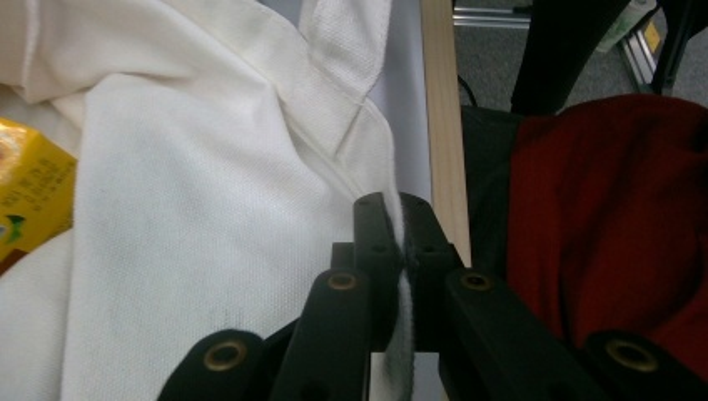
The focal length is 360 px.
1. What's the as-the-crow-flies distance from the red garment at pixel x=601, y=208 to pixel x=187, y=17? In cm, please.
25.7 centimetres
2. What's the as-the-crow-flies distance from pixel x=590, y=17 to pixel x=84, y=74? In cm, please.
37.4 centimetres
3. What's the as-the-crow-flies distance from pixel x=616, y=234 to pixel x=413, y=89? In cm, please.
14.9 centimetres
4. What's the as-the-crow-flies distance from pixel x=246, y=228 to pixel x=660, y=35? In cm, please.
139.6 centimetres
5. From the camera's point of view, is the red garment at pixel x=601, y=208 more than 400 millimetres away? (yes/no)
no
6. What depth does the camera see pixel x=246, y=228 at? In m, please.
0.139 metres
